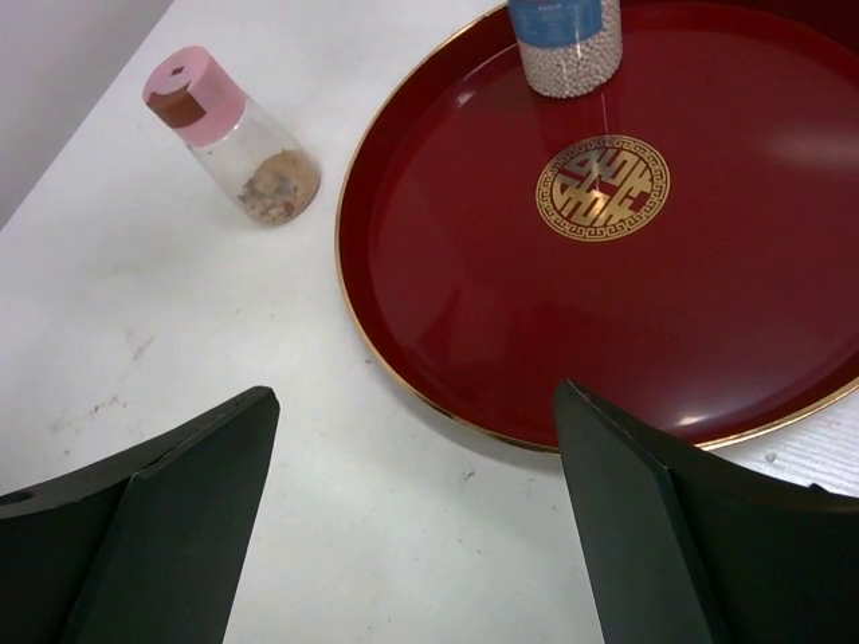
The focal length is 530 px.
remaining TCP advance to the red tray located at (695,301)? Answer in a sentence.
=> Counting only the direction the gripper points, the red tray located at (695,301) is ahead of the jaw tips by 8.4 centimetres.
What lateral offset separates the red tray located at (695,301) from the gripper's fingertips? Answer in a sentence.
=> The lateral move that lines the hand up with the red tray located at (695,301) is 12.8 centimetres right.
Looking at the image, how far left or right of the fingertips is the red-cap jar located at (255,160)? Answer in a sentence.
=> Lining my fingers up with the red-cap jar located at (255,160) takes a sideways move of 10.5 centimetres left.
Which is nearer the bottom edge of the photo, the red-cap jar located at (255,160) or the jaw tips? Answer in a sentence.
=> The jaw tips are nearer the bottom of the photo than the red-cap jar located at (255,160).
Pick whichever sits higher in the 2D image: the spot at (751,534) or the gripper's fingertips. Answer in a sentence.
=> The gripper's fingertips are higher in the 2D image.
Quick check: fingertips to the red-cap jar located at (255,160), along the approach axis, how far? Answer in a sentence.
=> The red-cap jar located at (255,160) lies ahead of the gripper tips, along the gripper axis, by 21.3 centimetres.
